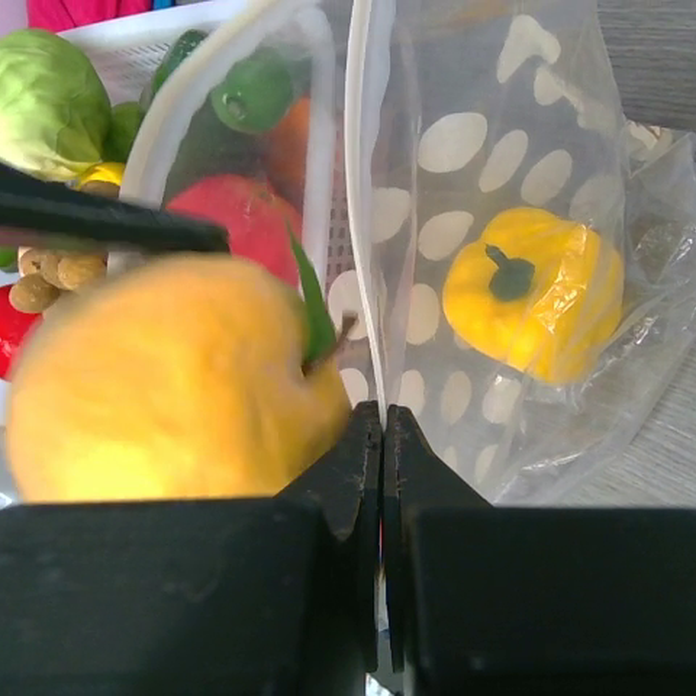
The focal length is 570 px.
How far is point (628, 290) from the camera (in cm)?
29.3
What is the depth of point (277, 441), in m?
0.113
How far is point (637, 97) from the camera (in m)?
0.284
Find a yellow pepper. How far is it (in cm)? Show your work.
Pixel: (534, 290)
Opposite edges: (504, 362), (568, 220)
Apparent size = sqrt((568 - 504)^2 + (362 - 220)^2) = 156 px
True size ≈ 6.9 cm
Depth = focal length * true size / apparent size = 570 * 6.9 / 156 = 25.2 cm
